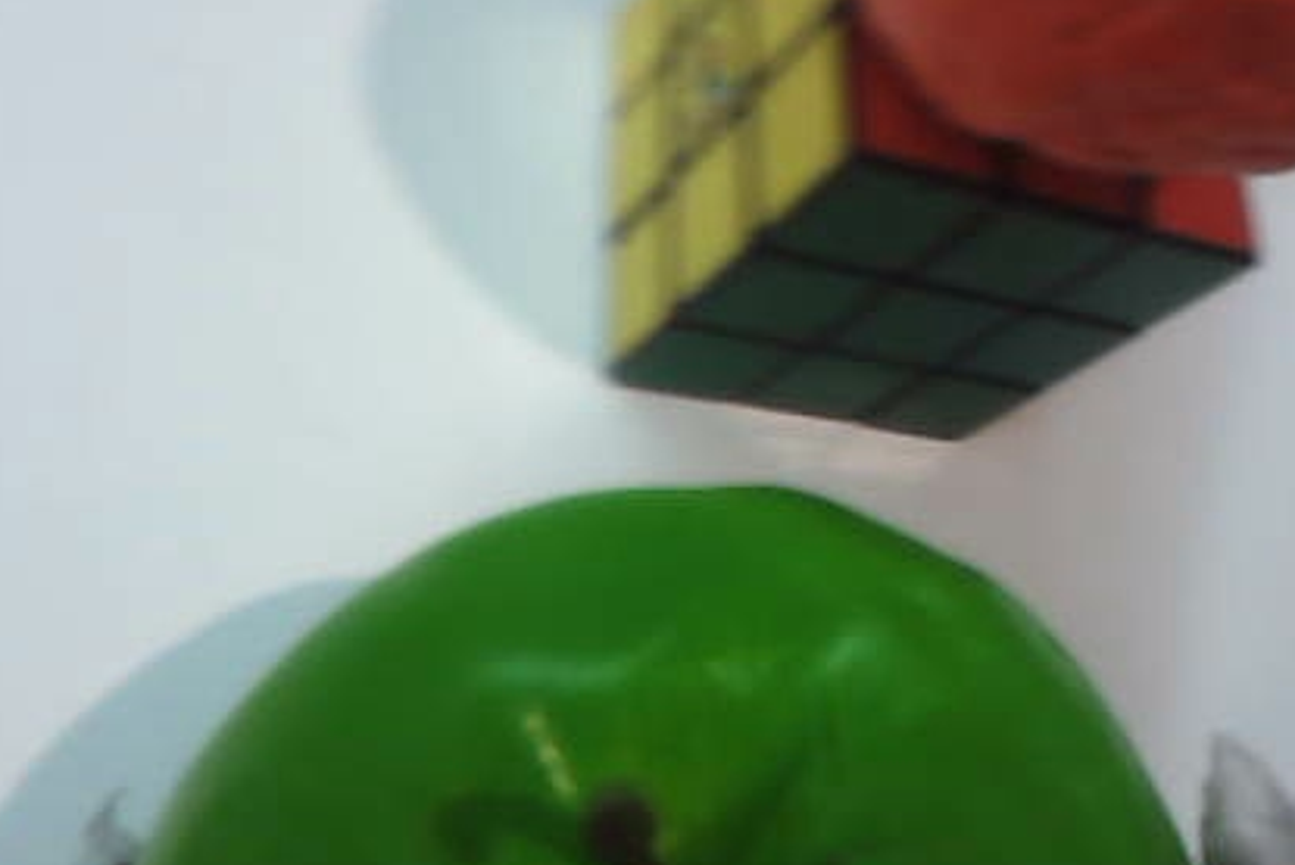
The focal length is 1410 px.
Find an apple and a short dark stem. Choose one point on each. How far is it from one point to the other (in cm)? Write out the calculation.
Apple: pixel (703, 797), depth ~ 8.9 cm
Short dark stem: pixel (622, 829), depth ~ 8.7 cm
Gap in the image plane ~ 0.5 cm
Depth gap = 8.9 - 8.7 = 0.2 cm
Straight-line distance = sqrt(gap in the image plane**2 + depth gap**2) = sqrt(0.5**2 + 0.2**2) = 0.5 cm
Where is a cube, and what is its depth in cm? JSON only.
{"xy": [834, 254], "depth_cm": 15.1}
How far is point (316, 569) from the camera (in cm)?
15.0
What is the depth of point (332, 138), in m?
0.169
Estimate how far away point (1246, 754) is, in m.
0.209
